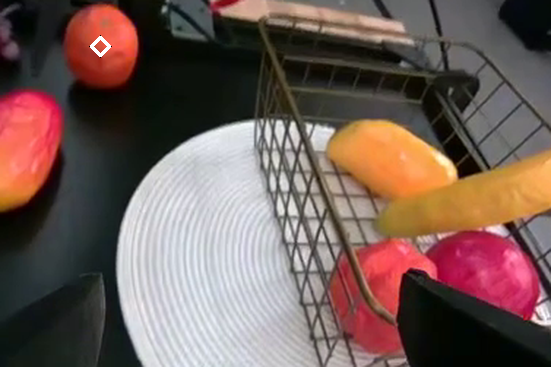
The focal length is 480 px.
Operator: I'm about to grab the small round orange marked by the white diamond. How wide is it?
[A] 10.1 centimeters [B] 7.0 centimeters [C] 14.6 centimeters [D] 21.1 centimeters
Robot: B
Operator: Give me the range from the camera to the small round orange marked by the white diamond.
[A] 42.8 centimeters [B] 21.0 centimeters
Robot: A
